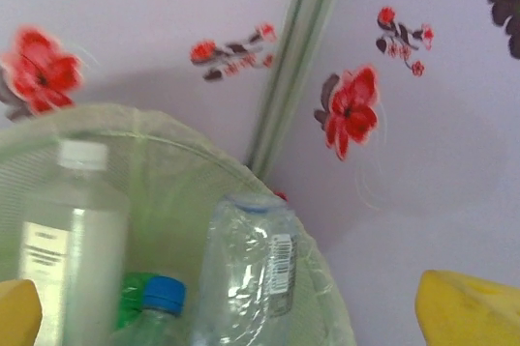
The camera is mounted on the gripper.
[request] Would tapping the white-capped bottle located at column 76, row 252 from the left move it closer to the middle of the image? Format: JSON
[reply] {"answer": "yes"}
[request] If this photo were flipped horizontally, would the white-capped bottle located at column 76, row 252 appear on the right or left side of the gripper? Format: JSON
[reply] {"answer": "right"}
